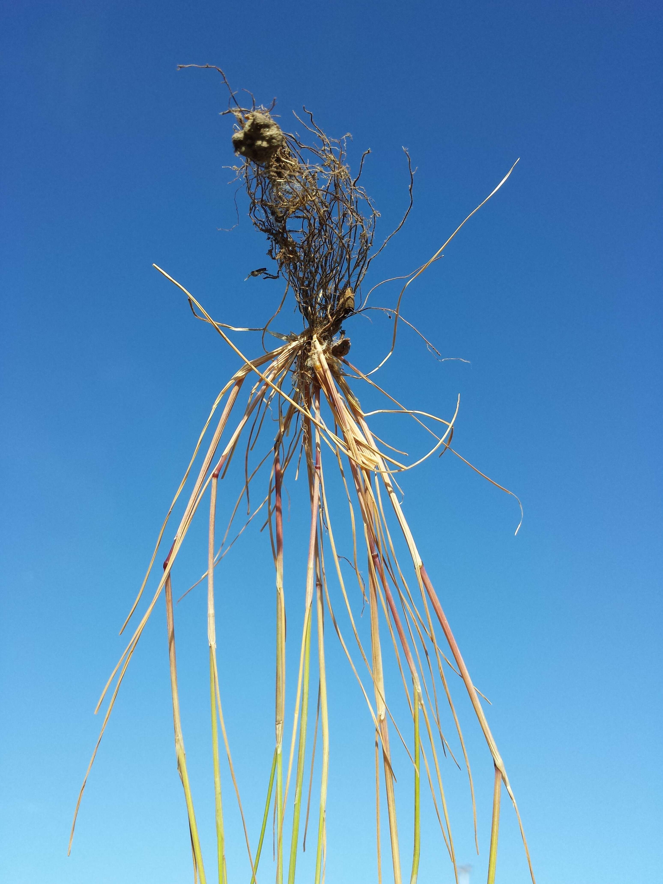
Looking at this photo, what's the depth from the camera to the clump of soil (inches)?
Approx. 14.9 inches.
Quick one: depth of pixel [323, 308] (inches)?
Approx. 15.4 inches.
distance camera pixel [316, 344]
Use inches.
Approx. 15.0 inches.
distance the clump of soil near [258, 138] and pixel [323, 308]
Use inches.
Approx. 2.9 inches.
